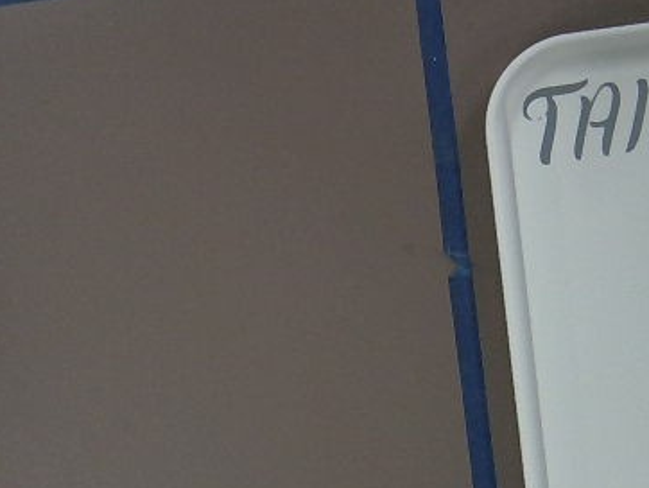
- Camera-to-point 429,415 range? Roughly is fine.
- 348 mm
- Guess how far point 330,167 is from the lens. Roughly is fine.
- 348 mm
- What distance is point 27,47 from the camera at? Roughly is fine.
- 352 mm
